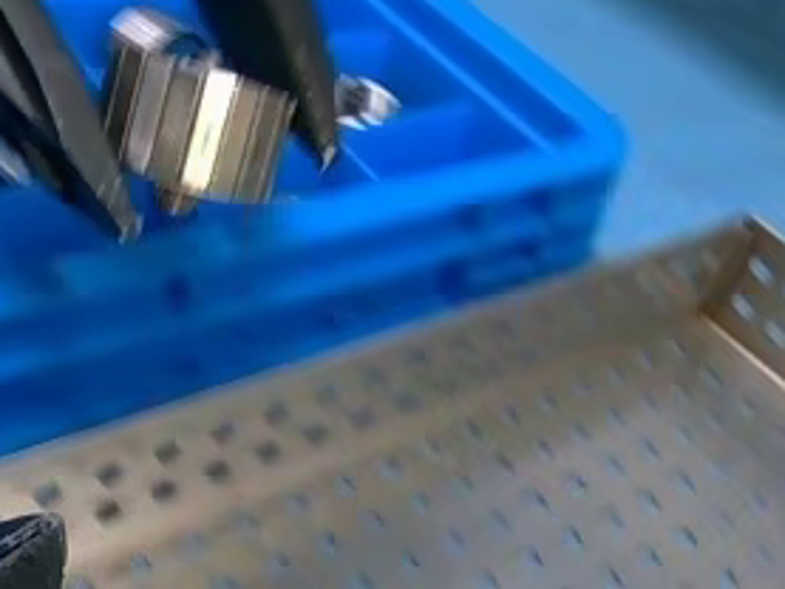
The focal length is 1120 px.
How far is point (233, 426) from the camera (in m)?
0.269
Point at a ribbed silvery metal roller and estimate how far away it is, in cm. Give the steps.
Position in the image: (194, 126)
Endpoints: (112, 75), (272, 182)
Apparent size = √((272 - 112)² + (182 - 75)²) = 192 px
Actual size ≈ 3.8 cm
Depth = focal length × actual size / apparent size = 1120 × 3.8 / 192 = 22.2 cm
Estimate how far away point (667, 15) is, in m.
0.546
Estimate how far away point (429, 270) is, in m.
0.317
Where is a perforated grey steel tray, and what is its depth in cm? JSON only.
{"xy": [488, 559], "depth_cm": 28.6}
